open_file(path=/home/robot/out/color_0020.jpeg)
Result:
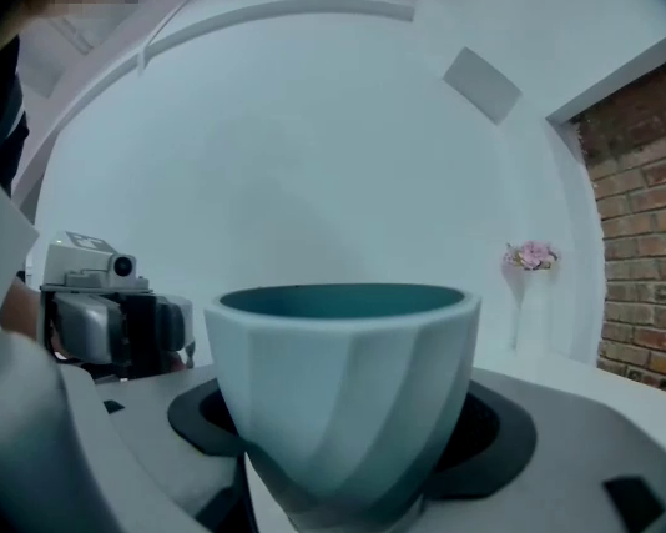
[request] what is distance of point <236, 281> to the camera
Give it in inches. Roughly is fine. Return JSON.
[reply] {"value_in": 15}
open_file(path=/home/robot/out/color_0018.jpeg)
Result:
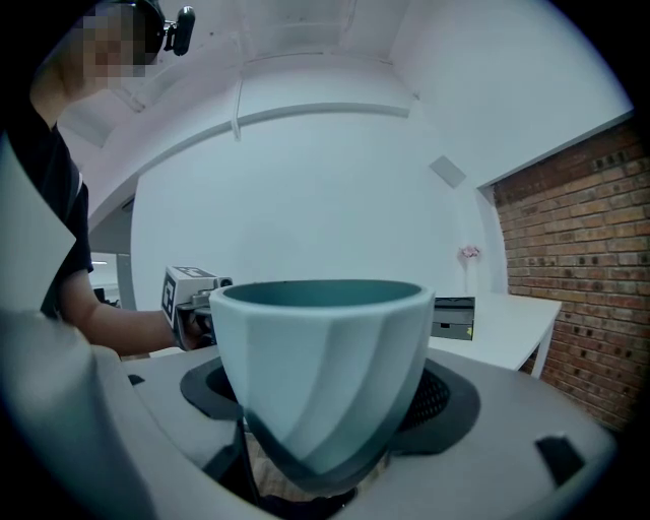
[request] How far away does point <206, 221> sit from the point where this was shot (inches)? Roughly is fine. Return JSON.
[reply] {"value_in": 28}
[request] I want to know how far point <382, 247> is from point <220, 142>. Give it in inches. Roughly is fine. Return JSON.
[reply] {"value_in": 47}
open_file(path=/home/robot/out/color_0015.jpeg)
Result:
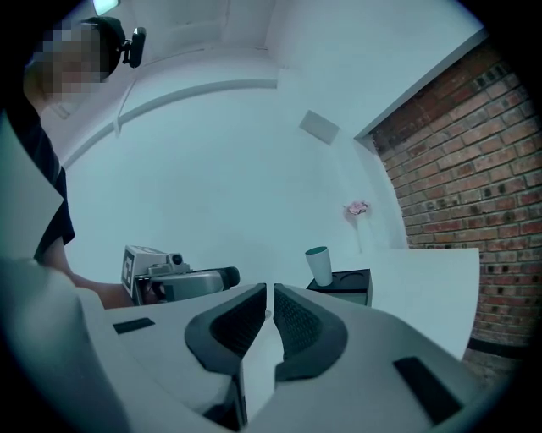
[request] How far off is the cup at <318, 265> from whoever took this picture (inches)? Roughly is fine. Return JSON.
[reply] {"value_in": 15}
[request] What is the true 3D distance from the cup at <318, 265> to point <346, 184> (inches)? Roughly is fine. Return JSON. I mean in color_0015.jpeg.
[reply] {"value_in": 22}
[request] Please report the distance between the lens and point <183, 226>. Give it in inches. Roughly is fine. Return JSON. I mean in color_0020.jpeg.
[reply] {"value_in": 15}
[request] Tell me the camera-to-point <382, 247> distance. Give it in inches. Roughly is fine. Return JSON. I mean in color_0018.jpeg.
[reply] {"value_in": 30}
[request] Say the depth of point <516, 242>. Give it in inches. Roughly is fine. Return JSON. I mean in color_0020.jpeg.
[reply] {"value_in": 15}
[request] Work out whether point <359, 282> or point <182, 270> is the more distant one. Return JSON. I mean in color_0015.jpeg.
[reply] {"value": "point <359, 282>"}
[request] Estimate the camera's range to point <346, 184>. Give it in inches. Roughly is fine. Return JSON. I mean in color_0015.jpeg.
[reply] {"value_in": 27}
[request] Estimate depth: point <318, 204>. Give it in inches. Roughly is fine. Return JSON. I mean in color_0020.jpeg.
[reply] {"value_in": 15}
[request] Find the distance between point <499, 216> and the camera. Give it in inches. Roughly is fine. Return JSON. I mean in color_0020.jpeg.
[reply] {"value_in": 15}
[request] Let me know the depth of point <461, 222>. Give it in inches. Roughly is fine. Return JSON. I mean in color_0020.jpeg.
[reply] {"value_in": 15}
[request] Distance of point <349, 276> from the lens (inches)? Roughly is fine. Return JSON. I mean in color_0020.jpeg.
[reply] {"value_in": 15}
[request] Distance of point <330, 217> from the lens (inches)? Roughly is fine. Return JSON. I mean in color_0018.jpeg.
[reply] {"value_in": 29}
